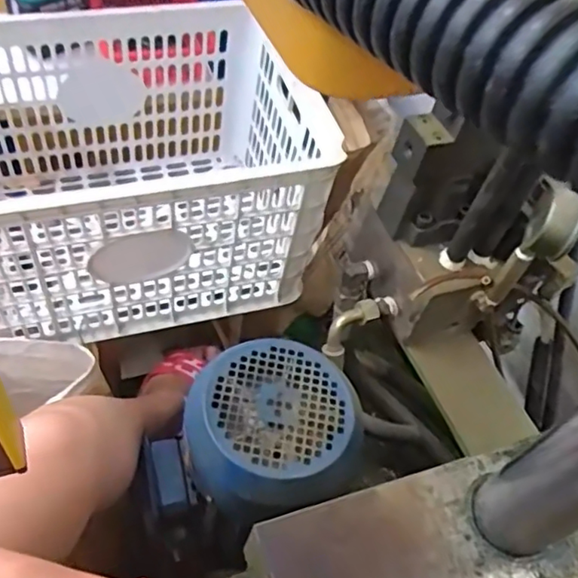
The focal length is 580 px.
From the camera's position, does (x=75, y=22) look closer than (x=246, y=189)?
No

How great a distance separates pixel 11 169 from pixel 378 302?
0.652 m

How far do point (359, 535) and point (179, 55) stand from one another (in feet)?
2.381

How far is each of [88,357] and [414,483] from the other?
45.5 cm

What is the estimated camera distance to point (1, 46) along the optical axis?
0.759m

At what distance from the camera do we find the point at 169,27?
80.7cm

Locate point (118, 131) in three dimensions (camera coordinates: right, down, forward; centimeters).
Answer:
(-27.7, -25.6, 92.2)

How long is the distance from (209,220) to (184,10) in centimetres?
33.8

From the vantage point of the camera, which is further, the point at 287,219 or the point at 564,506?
the point at 287,219

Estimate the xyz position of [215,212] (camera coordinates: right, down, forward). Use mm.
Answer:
(-88, -92, 687)

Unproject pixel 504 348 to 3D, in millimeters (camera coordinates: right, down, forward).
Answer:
(273, 76, 771)

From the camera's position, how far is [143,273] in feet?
2.348

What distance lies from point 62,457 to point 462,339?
50.5 cm

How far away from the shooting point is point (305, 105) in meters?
0.740

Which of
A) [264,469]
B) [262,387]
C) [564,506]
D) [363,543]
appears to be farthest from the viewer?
[262,387]

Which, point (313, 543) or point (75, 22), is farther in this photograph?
point (75, 22)

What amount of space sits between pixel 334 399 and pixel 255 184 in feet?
0.813

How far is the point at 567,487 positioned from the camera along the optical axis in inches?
12.81

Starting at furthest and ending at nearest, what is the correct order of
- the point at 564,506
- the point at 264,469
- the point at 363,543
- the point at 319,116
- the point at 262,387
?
the point at 319,116 → the point at 262,387 → the point at 264,469 → the point at 363,543 → the point at 564,506

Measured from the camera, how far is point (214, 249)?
716 millimetres

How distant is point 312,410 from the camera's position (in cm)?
61.7

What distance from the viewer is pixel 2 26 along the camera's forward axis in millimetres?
729

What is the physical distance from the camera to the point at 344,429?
60.6 cm
